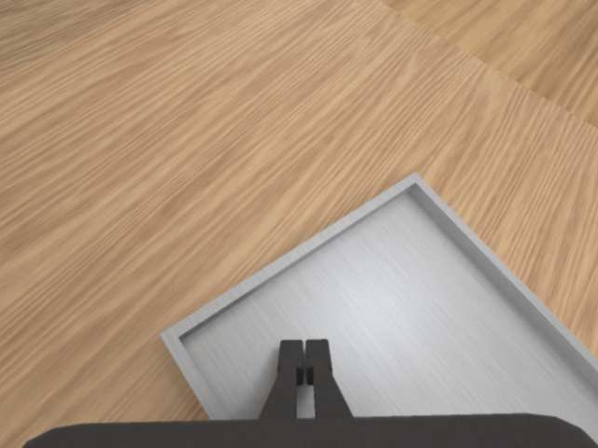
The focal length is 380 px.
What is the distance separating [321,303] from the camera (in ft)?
0.56

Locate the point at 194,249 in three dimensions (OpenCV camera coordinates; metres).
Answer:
(-0.048, 0.012, 0.177)

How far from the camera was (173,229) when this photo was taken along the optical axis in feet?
0.59

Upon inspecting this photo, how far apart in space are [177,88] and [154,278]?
4.56 inches

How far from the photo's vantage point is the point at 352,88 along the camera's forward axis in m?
0.24

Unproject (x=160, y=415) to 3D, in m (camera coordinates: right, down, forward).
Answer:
(-0.052, 0.072, 0.145)

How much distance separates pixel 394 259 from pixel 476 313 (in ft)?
0.15

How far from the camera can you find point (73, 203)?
0.588 ft

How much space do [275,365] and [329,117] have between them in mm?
145

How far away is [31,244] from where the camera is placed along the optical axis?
0.17 metres

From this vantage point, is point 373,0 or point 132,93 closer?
point 132,93

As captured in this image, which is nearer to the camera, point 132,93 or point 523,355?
point 523,355

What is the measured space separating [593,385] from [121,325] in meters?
0.21

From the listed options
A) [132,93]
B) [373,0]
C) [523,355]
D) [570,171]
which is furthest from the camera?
[373,0]

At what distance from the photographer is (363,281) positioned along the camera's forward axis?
0.18 metres

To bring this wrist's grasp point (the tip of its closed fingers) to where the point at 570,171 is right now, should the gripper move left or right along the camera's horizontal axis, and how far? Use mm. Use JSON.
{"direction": "right", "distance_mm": 170}

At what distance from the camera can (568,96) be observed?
27.5 cm

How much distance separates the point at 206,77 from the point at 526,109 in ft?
0.70

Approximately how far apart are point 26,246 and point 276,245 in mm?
108

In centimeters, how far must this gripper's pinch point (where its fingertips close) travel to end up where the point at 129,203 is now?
10.7

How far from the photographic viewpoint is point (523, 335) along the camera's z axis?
0.585ft

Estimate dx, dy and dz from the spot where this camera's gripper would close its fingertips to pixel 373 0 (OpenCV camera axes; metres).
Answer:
(0.055, -0.223, 0.139)

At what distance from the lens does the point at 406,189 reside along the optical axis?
0.665 feet

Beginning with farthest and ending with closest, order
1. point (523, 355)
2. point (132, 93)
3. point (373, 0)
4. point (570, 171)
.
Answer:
point (373, 0) > point (570, 171) > point (132, 93) > point (523, 355)

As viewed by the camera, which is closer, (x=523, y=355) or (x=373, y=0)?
(x=523, y=355)

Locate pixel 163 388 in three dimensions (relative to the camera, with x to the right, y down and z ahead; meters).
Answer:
(-0.052, 0.064, 0.149)
